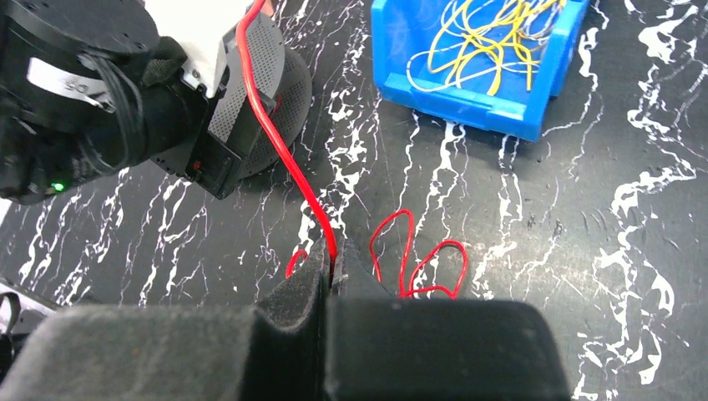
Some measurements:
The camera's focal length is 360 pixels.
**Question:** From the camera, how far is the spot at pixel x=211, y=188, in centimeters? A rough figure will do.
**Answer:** 31 cm

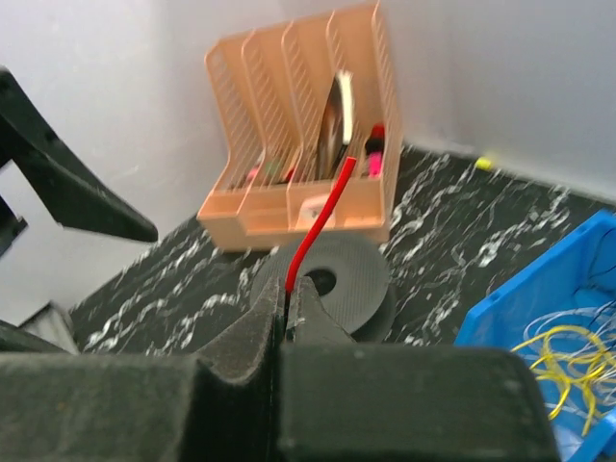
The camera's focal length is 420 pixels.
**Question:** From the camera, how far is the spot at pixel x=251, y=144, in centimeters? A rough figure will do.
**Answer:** 93 cm

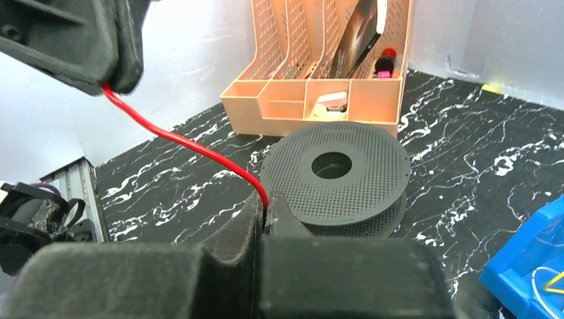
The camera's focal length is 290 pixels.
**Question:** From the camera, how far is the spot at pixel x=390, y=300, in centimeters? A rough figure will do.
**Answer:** 3 cm

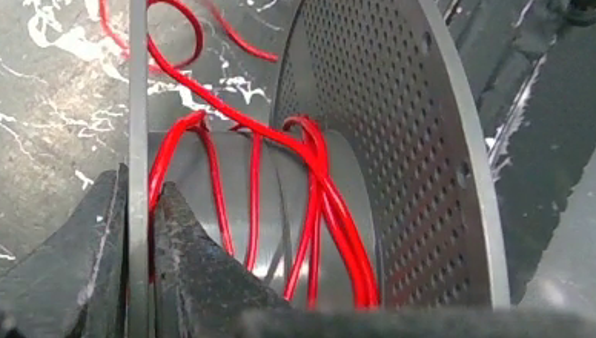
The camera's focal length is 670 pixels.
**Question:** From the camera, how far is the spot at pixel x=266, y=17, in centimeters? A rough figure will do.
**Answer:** 42 cm

